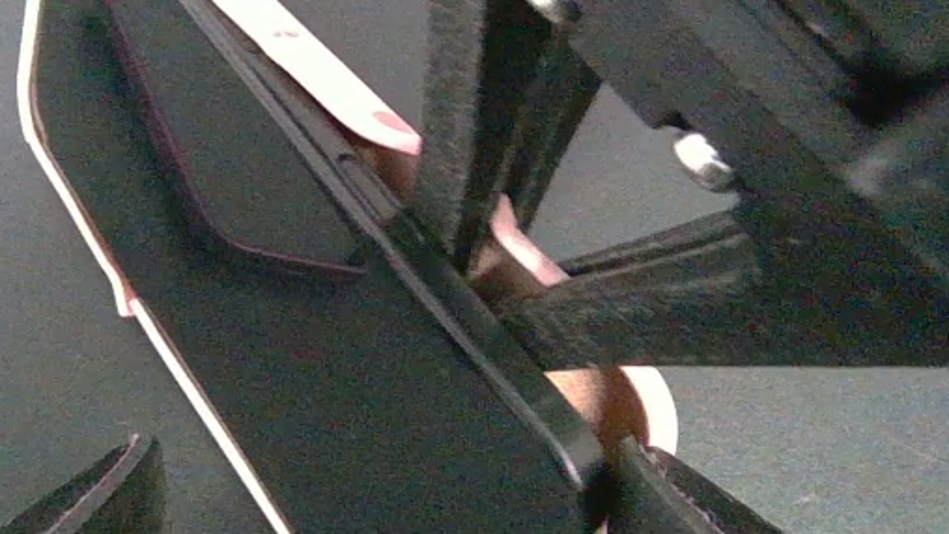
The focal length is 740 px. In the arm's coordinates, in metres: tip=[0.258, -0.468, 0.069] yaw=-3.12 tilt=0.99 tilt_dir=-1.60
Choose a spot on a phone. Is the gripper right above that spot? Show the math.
Phone: at (424, 475)
Spot straight below the gripper: (378, 508)
Gap right in the picture: about 0.006 m
Gap up in the picture: about 0.003 m
Picture right, in the arm's axes = (cos(yaw), sin(yaw)) = (cos(-3.12), sin(-3.12)) = (-1.000, -0.022)
Picture up, in the arm's axes = (-sin(yaw), cos(yaw)) = (0.022, -1.000)
Move = gap right * picture right + gap up * picture up = 0.006 * (-1.000, -0.022) + 0.003 * (0.022, -1.000) = (-0.006, -0.003) m
Goal = tip + move = (0.258, -0.468) + (-0.006, -0.003) = (0.252, -0.471) m
Distance to move = sqrt((-0.006)^2 + (-0.003)^2) = 0.007 m
Lined up (within 0.02 m)? 0.007 < 0.02, so yes
